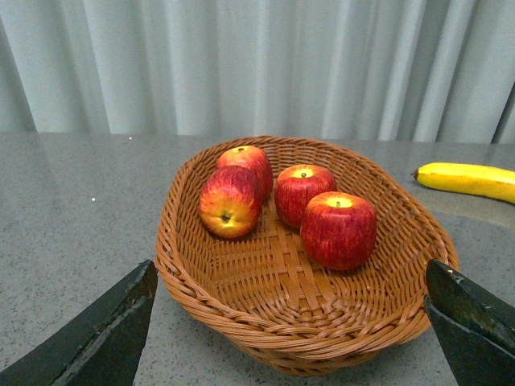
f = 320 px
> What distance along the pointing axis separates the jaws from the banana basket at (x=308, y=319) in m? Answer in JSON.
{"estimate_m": 0.096}
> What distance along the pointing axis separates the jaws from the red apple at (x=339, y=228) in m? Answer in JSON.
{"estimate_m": 0.145}
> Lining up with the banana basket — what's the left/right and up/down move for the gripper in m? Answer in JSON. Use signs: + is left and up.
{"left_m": -0.032, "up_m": -0.143}
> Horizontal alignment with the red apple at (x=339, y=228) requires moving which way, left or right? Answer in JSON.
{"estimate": "right"}
